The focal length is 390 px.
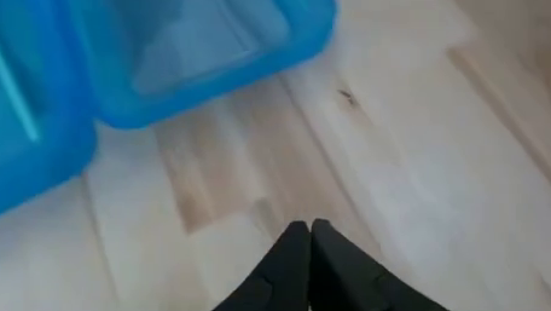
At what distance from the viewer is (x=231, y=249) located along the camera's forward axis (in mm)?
182

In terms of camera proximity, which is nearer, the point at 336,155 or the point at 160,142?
the point at 336,155

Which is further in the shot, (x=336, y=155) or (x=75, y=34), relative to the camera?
(x=75, y=34)

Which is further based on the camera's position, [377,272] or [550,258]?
[550,258]

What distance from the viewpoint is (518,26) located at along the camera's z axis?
197mm

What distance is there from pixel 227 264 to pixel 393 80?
0.12 m

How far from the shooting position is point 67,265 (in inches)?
7.65

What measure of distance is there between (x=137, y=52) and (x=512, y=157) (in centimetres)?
20.4

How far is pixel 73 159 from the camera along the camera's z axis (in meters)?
0.20

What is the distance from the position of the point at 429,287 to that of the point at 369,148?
66 mm

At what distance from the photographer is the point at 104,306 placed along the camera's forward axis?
0.598 feet

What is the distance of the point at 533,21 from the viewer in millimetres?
197

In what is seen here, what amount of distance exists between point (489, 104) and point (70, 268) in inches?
8.63

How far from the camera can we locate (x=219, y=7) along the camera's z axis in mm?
234

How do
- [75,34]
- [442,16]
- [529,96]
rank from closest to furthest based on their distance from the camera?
[529,96] < [442,16] < [75,34]

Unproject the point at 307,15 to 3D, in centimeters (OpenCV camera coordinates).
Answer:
(1.7, -7.6, 21.8)

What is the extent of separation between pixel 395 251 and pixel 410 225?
13 mm

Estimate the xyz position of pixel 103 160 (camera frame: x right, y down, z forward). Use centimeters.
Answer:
(-9.5, 0.3, 21.4)

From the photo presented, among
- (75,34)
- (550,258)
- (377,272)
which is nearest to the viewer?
(377,272)

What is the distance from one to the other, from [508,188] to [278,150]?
10.3 centimetres

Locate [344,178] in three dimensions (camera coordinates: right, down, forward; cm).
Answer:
(3.2, 1.1, 18.4)

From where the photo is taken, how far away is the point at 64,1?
24.9cm

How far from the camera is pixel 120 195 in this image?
0.667ft
